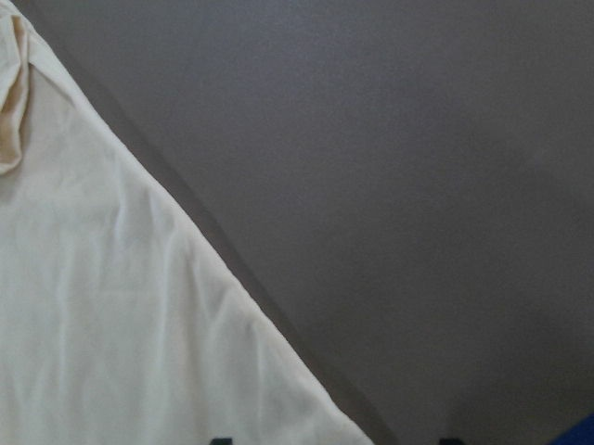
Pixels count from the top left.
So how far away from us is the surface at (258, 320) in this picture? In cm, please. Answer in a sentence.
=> The surface at (258, 320) lies at roughly 16.6 cm from the camera.
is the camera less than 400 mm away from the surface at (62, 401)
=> Yep
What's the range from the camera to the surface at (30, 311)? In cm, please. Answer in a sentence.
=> In camera coordinates, the surface at (30, 311) has a depth of 20.2 cm.
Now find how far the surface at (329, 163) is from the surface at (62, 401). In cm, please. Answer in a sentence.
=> The vector from the surface at (62, 401) to the surface at (329, 163) has a length of 15.5 cm.
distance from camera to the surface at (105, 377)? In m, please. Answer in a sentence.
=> The distance from the camera to the surface at (105, 377) is 0.182 m.
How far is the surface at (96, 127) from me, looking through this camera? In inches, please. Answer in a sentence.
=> From the viewpoint of this photo, the surface at (96, 127) is 8.2 in away.
